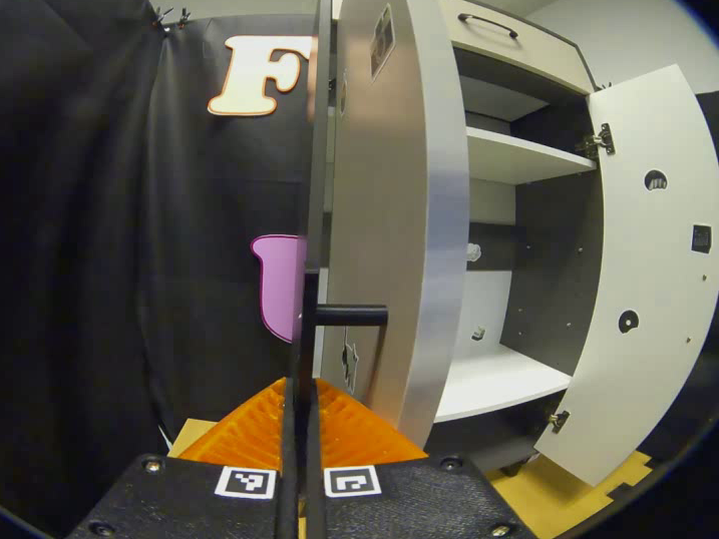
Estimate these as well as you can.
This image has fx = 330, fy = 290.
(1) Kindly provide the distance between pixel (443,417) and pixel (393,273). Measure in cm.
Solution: 40.5
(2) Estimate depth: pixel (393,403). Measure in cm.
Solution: 11.0
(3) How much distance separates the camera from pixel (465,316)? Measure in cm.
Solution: 71.8
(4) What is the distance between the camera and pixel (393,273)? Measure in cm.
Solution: 12.3
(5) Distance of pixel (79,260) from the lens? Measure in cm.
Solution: 40.4
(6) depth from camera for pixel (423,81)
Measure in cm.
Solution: 8.8
